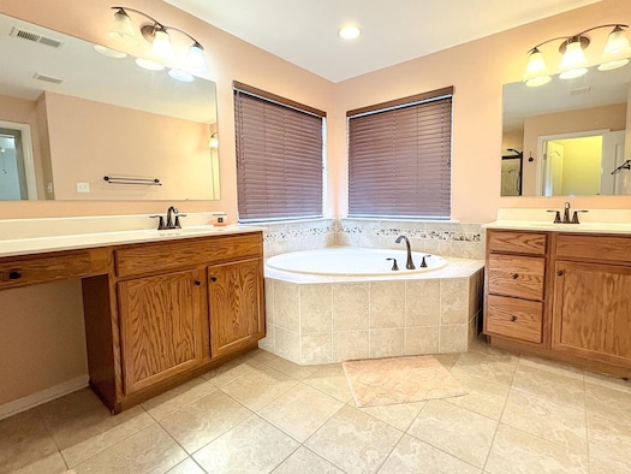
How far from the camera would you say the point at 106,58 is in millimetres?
1804

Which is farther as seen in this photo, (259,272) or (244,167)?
(244,167)

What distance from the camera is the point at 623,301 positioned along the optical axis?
157cm

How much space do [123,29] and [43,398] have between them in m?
2.09

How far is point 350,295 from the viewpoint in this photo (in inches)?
76.7

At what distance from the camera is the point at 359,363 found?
1959 mm

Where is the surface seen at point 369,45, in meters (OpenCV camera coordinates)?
(0.46, -1.61, 2.44)

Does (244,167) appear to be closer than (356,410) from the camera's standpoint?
No

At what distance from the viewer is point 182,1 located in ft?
6.53

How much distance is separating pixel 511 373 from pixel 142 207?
2.50m

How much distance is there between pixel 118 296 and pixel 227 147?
134 cm

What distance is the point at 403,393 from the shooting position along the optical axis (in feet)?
5.33

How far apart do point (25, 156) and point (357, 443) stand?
208 cm

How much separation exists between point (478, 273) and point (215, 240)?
1.87 meters

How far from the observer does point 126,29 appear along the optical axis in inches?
69.9

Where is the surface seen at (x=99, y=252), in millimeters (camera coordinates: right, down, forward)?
(-980, 65, 1449)

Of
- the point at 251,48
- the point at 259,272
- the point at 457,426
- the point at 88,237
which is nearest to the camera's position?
the point at 457,426

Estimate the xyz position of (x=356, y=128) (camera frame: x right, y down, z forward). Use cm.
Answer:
(45, -117, 316)

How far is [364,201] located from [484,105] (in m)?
1.39

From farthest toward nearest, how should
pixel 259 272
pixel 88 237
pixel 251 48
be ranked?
pixel 251 48, pixel 259 272, pixel 88 237

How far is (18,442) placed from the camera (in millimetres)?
1468

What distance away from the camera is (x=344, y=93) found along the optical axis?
317 cm

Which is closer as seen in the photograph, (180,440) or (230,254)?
(180,440)
